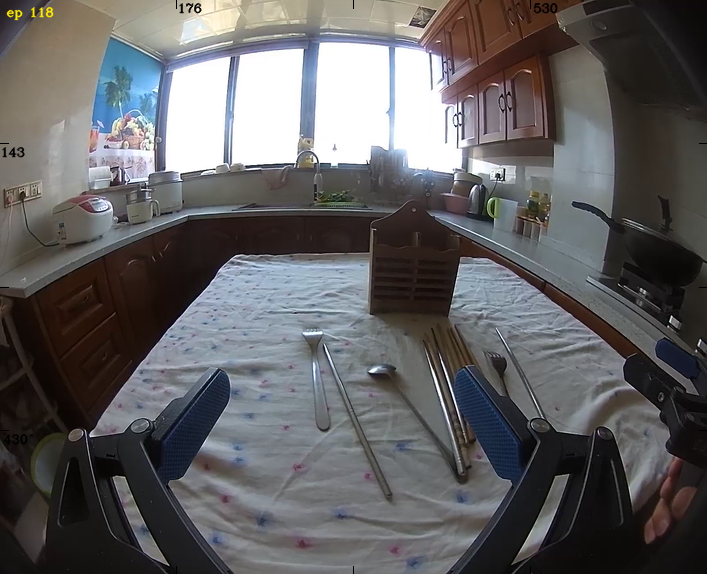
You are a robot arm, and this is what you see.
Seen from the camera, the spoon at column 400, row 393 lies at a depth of 28 cm.
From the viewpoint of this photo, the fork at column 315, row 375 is 30 cm away.
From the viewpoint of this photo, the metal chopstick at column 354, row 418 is 24 cm away.
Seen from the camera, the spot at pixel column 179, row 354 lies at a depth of 31 cm.
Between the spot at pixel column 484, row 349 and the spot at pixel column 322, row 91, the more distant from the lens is the spot at pixel column 322, row 91.
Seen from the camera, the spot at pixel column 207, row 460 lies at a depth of 18 cm.
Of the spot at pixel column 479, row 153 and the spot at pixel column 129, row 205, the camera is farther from the spot at pixel column 479, row 153.
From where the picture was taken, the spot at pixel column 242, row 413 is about 24 cm away.
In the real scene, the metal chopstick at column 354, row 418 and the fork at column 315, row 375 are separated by 8 cm, point to point.
